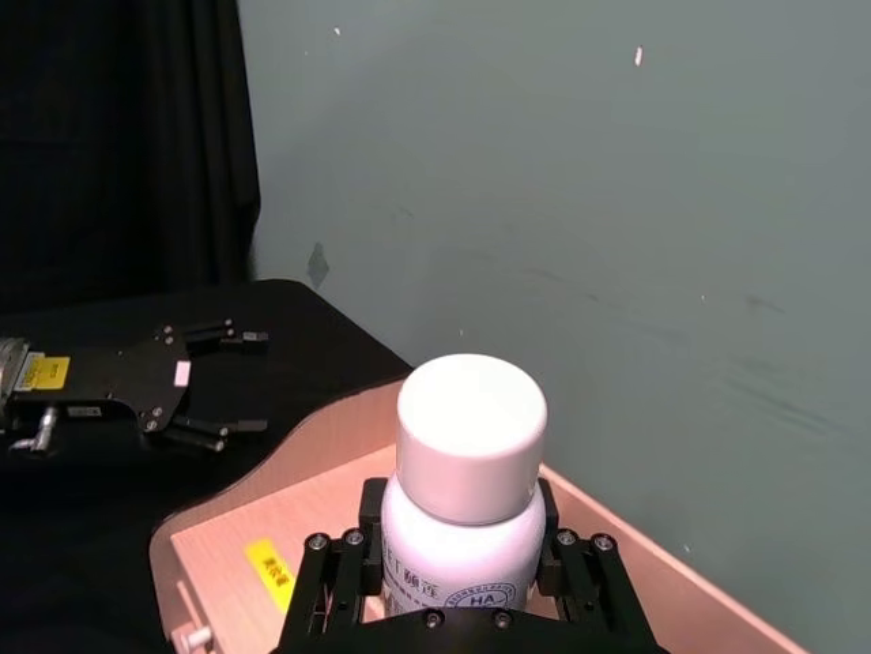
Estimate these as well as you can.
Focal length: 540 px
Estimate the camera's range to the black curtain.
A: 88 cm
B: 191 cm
A
